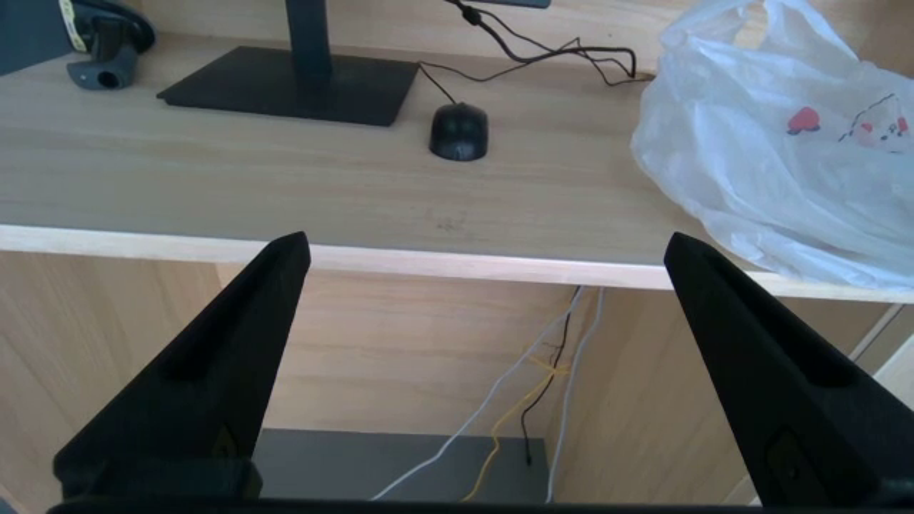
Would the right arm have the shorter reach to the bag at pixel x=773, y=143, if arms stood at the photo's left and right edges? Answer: yes
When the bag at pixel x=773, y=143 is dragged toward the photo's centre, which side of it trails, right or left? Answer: right
